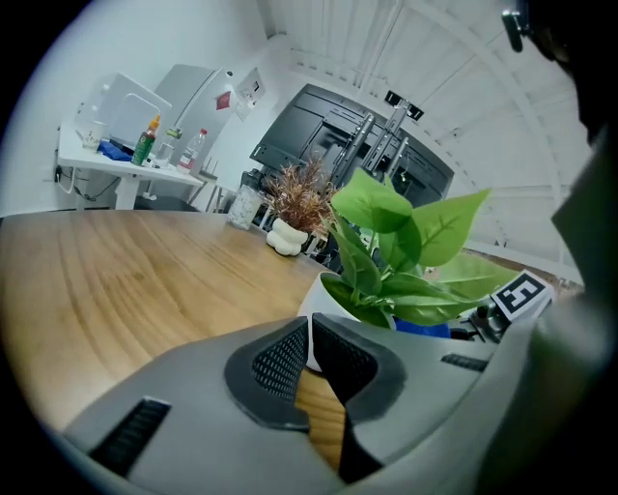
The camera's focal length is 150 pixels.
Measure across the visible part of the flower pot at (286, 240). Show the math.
Real size ≈ 9.7 cm
Edge pixels: (271, 231), (300, 247)
Size in the image = sqrt((300 - 271)^2 + (247 - 231)^2) = 33 px
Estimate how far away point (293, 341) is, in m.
0.081
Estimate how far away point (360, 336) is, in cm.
6.9
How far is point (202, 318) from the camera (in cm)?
11.4
